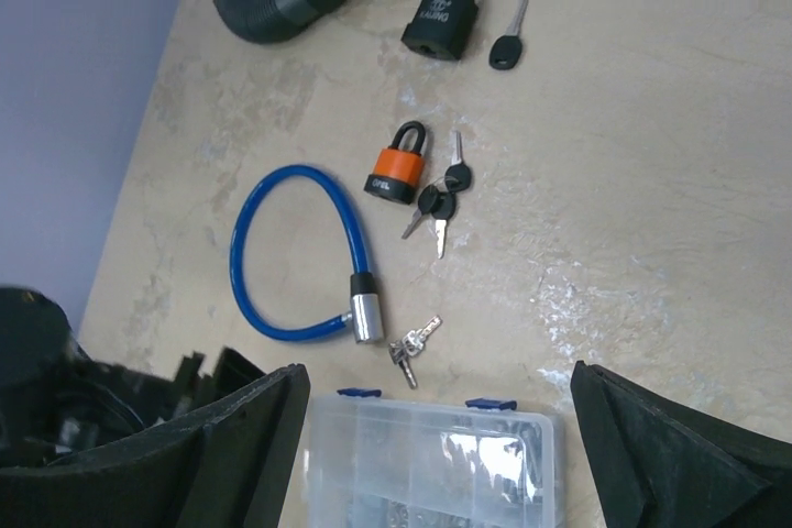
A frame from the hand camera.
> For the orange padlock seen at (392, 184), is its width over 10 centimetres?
no
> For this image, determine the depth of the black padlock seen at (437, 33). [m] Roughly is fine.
0.39
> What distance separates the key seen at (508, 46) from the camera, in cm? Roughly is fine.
38
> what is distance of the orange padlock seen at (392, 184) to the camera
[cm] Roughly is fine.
40
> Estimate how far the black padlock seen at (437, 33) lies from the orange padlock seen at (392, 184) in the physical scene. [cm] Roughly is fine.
13
